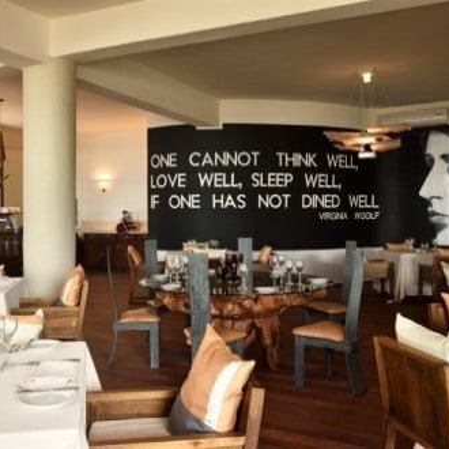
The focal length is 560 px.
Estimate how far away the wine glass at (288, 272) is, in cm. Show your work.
Endpoints: (289, 259), (289, 286)
True size ≈ 26.9 cm
Apparent size = 286 - 259 = 27 px
Depth = focal length · true size / apparent size = 560 · 26.9 / 27 = 557.9 cm
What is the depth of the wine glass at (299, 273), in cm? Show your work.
Endpoints: (299, 260), (299, 286)
True size ≈ 26.0 cm
Apparent size = 286 - 260 = 26 px
Depth = focal length · true size / apparent size = 560 · 26.0 / 26 = 560.0 cm
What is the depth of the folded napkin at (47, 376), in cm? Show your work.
Endpoints: (22, 385), (78, 382)
True size ≈ 24.2 cm
Apparent size = √((78 - 22)² + (385 - 382)²) = 56 px
Depth = focal length · true size / apparent size = 560 · 24.2 / 56 = 242.0 cm
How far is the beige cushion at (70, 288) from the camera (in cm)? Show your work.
Endpoints: (80, 264), (67, 306)
True size ≈ 38.0 cm
Apparent size = √((80 - 67)² + (306 - 264)²) = 44 px
Depth = focal length · true size / apparent size = 560 · 38.0 / 44 = 483.6 cm
